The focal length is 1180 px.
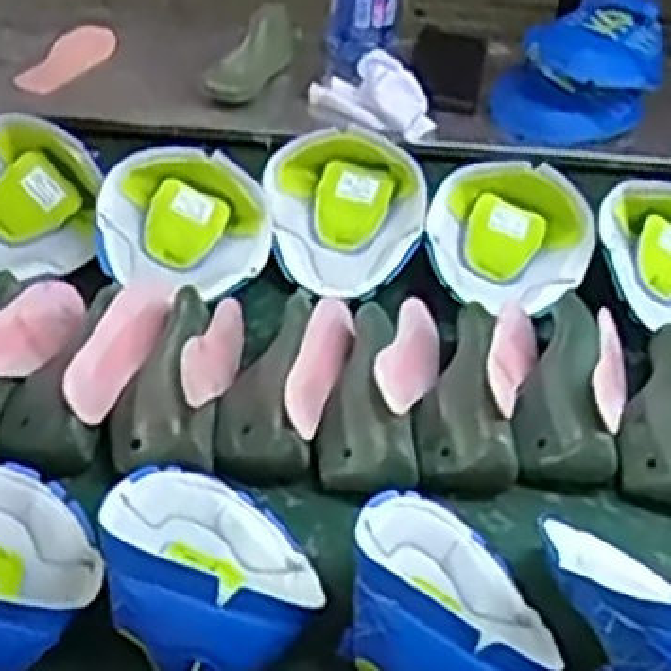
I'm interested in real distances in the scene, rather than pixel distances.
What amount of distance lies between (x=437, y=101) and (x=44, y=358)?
545 millimetres

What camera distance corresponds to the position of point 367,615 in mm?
657

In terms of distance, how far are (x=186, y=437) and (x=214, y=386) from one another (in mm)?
53

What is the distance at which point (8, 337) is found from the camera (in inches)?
33.82

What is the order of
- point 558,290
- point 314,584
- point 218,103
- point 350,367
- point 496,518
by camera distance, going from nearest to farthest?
1. point 314,584
2. point 496,518
3. point 350,367
4. point 558,290
5. point 218,103

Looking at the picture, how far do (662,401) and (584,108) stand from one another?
45.8 cm

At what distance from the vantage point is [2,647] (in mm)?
647

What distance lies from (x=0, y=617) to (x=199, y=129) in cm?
67.0

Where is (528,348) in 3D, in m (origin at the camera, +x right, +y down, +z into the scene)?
(0.155, 0.011, 0.951)

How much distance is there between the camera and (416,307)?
37.58 inches

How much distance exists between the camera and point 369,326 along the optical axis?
93.3cm

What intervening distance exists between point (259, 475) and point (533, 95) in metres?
0.597

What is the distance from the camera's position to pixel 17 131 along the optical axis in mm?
1015

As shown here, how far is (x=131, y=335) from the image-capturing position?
0.880m

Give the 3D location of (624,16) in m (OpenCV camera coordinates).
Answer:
(0.298, -0.329, 1.241)

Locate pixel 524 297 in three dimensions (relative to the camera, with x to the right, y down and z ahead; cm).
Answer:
(16.8, -3.3, 105.3)

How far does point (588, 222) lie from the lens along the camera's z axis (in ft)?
3.509

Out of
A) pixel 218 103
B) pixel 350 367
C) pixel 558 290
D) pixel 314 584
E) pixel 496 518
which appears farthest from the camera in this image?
pixel 218 103

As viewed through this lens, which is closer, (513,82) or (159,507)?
(159,507)

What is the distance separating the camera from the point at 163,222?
102.4 centimetres

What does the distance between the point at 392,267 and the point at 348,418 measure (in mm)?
217

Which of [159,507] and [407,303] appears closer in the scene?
[159,507]

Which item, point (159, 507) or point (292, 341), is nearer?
point (159, 507)
